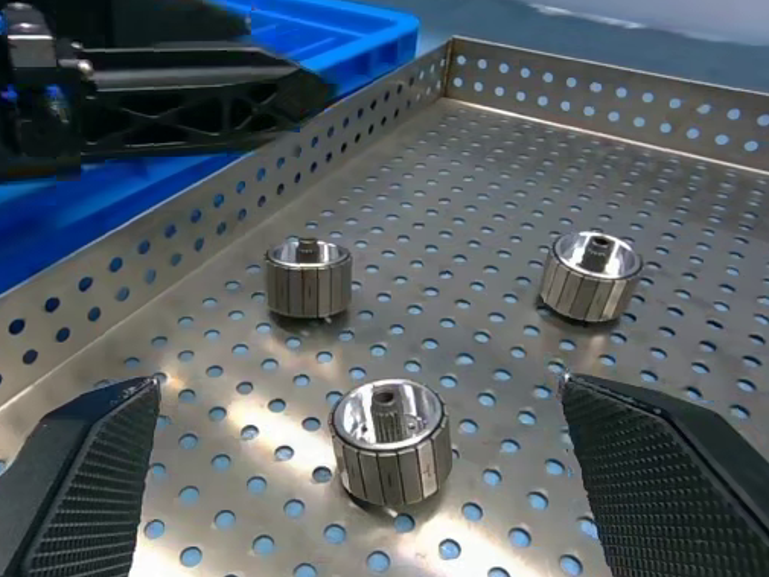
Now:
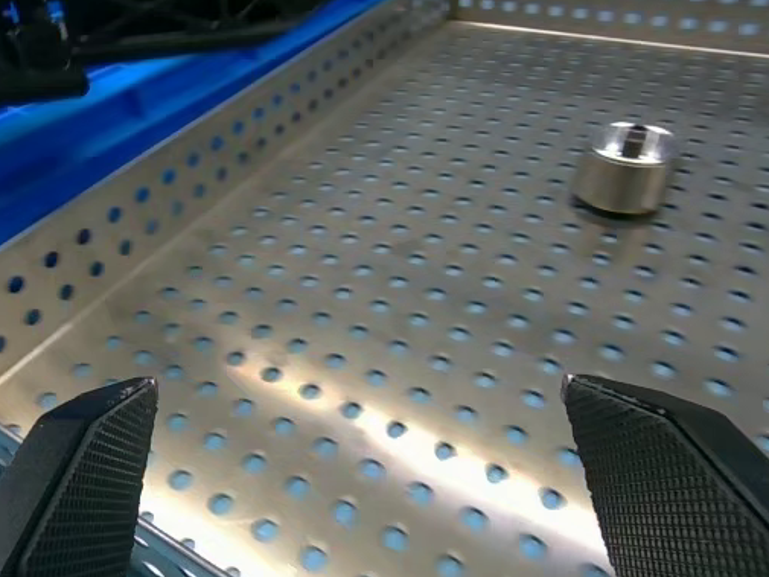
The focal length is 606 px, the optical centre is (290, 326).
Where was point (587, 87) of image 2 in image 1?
[565, 181]
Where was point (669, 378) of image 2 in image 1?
hidden
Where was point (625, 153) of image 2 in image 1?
[589, 262]
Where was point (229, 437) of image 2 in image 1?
[171, 525]
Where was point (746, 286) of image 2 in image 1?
hidden
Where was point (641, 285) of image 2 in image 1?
hidden
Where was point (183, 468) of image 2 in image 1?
hidden
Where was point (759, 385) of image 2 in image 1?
hidden
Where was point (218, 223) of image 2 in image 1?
[190, 291]
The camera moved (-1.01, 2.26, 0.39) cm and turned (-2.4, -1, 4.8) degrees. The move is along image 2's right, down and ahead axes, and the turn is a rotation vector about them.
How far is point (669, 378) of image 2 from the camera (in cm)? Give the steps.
Match in image 1: hidden, so can't triangulate
Depth ≈ 19.0 cm
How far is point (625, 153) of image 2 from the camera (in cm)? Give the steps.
Match in image 1: (589, 262)
Lens distortion: small
With the camera's turn undone = (589, 262) rotated by (2.4, 1, -4.8) degrees = (597, 210)
Parallax in y = 210 − 153 = 57 px
Pixels from centre = 210 − 326 = -116 px
Depth = (focal length × move down − pixels from centre × move ahead) ÷ parallax = (606 × 2.26 − (-116) × 0.39) ÷ 57 = (1369.56 − (-45.24)) ÷ 57 = 1414.8 ÷ 57 = 24.8 cm
